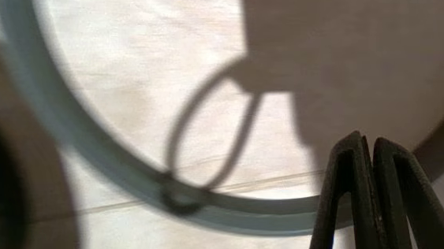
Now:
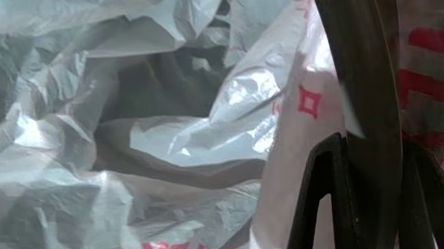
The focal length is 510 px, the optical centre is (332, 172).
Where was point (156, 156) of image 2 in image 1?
out of view
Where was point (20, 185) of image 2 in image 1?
out of view
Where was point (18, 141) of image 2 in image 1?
out of view
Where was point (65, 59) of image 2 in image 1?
out of view
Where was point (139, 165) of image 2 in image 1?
out of view
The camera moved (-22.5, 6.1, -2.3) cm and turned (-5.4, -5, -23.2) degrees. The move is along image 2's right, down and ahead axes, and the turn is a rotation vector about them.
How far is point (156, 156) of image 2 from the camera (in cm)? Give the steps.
Match in image 1: out of view, so can't triangulate
Depth ≈ 24.0 cm
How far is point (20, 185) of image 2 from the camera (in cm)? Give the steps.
Match in image 1: out of view, so can't triangulate
Depth ≈ 22.4 cm
